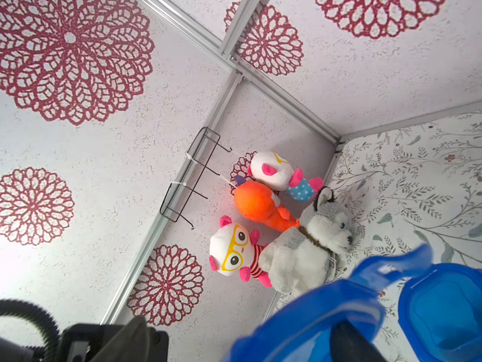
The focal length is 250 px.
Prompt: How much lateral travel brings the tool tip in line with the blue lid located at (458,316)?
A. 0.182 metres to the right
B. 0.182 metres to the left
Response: A

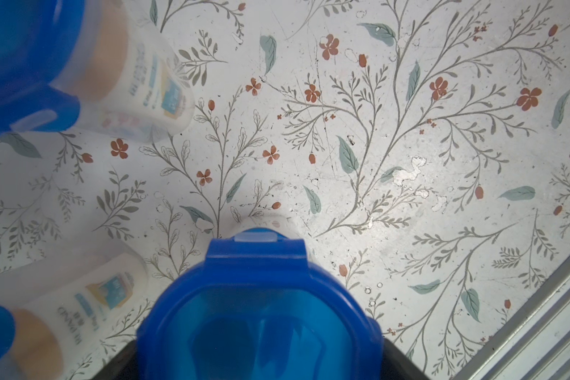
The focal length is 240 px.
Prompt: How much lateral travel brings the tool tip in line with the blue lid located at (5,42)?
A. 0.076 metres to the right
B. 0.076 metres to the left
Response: B

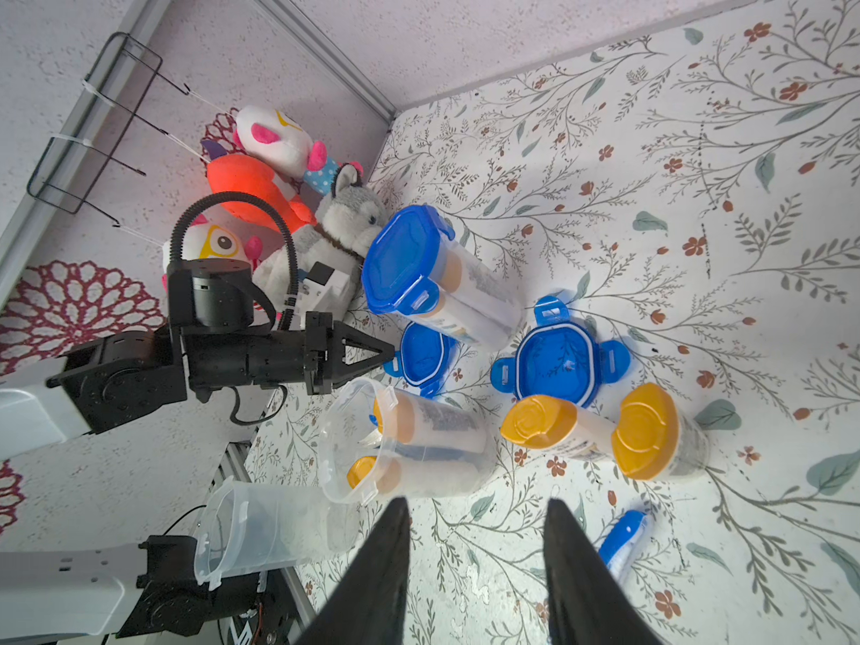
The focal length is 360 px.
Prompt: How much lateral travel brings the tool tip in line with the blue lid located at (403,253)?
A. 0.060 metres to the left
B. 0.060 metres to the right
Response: A

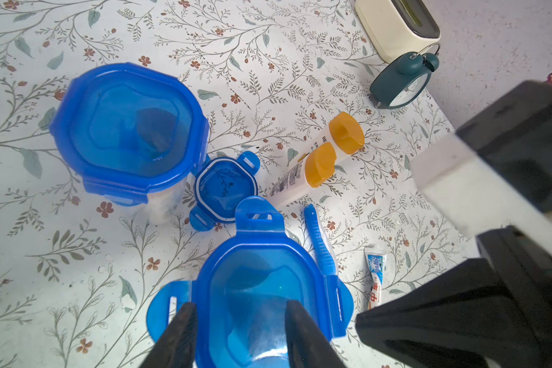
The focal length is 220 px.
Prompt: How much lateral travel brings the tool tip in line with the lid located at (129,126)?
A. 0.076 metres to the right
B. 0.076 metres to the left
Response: B

